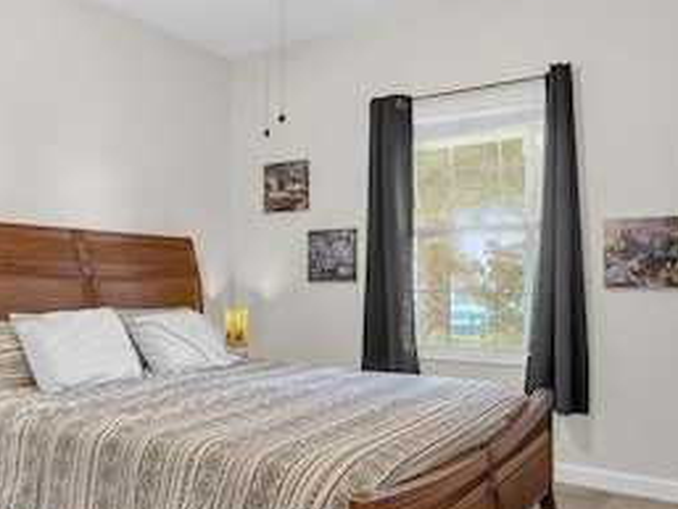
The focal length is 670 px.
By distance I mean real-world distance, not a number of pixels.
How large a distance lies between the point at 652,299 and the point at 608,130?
0.95 meters

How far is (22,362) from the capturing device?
2.90m

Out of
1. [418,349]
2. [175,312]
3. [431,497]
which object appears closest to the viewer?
[431,497]

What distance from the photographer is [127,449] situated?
2.07 meters

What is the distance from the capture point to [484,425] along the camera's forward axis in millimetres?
2616

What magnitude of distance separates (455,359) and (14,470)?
2975mm

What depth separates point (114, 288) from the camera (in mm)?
4021

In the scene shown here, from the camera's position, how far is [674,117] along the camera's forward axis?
13.4ft

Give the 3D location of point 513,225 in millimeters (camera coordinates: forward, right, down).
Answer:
(4532, 992, -152)

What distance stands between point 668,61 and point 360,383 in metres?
2.38

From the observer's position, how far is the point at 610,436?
411 cm

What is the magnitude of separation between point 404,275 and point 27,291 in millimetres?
2372

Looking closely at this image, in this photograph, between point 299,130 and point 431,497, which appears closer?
point 431,497

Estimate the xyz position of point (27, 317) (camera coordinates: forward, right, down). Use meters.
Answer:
(3.02, -1.52, 0.31)

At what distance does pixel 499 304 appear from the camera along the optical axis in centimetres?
457

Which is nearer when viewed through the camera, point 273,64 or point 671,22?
point 671,22

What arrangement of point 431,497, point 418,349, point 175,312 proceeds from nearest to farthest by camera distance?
1. point 431,497
2. point 175,312
3. point 418,349

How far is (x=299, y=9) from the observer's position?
454cm

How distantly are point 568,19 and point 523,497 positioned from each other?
2725 millimetres

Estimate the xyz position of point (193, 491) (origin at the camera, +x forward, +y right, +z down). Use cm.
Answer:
(192, -44, 71)

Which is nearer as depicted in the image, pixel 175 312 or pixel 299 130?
pixel 175 312

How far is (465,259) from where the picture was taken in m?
4.66

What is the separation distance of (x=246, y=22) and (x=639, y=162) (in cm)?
253
